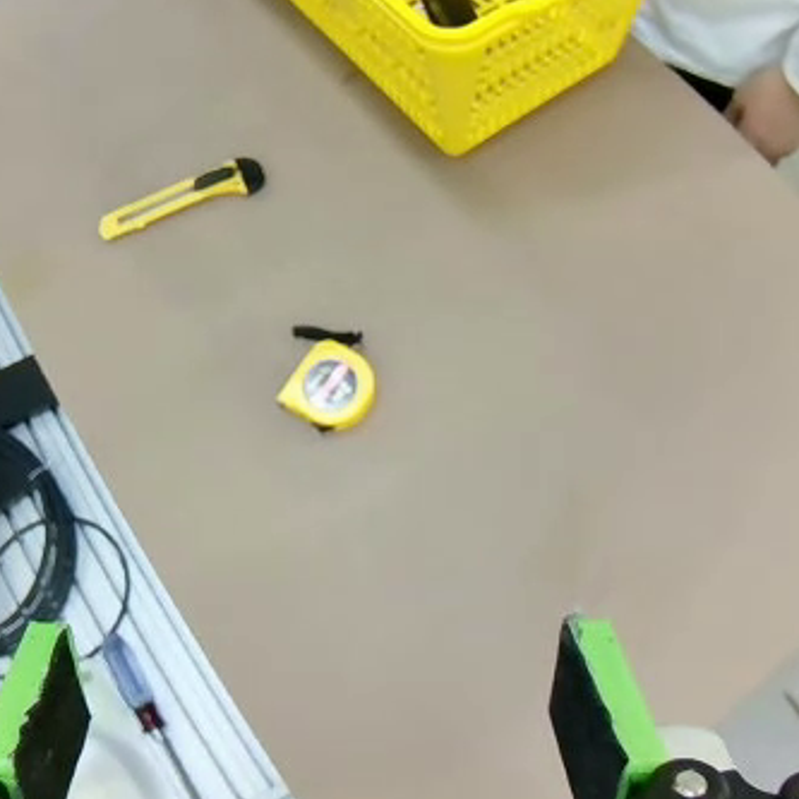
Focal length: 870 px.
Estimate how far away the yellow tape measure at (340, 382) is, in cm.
63.4
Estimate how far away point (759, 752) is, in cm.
129.6
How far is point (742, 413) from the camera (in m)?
0.587
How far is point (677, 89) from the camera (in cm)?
69.1
